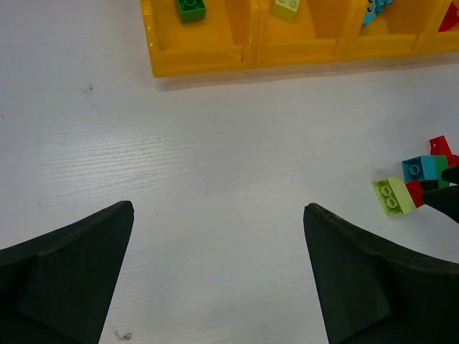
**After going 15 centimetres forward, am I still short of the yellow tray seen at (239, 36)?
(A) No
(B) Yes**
B

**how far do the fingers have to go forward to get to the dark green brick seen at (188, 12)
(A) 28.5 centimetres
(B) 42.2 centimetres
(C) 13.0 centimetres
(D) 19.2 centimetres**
A

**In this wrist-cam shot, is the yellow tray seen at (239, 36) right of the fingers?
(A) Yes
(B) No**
A

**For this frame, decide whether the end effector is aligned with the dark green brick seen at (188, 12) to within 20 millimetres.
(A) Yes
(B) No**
B

